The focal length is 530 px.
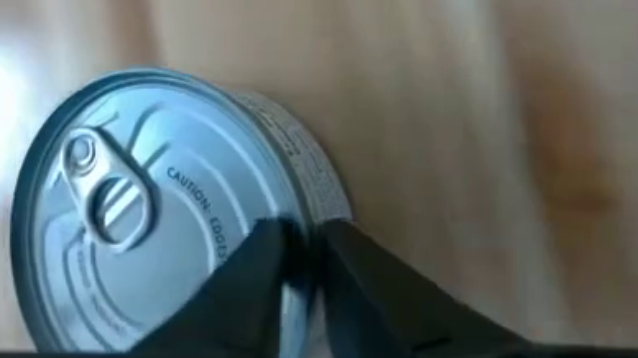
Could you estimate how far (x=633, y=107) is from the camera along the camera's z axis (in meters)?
0.11

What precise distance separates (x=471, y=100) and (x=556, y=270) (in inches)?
1.50

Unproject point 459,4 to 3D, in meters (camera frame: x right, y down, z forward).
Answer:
(0.029, -0.037, 0.115)

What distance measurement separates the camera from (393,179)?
12.4 centimetres

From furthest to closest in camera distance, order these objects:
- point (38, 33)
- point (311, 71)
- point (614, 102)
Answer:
1. point (38, 33)
2. point (311, 71)
3. point (614, 102)

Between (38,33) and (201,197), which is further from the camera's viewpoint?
(38,33)

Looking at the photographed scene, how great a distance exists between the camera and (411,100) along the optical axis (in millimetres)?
121

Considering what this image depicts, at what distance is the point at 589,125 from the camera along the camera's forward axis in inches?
4.30

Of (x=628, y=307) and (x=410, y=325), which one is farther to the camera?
(x=628, y=307)

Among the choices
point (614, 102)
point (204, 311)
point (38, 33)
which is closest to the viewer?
point (204, 311)

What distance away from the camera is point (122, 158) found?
0.11 meters

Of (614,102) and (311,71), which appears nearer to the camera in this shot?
(614,102)

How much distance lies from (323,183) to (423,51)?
3.6 cm

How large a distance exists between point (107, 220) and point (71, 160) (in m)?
0.02

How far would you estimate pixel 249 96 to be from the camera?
0.412ft

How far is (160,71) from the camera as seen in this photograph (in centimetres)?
10.9

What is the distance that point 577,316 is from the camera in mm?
113

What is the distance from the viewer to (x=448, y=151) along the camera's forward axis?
0.390 ft

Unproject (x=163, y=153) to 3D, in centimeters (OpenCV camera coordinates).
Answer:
(-3.3, -0.5, 11.1)

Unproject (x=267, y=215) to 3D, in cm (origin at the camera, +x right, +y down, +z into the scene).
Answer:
(-1.0, 0.7, 10.5)

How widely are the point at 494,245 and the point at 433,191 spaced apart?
0.02 metres

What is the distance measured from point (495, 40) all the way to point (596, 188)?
35 millimetres

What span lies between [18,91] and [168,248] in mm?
96
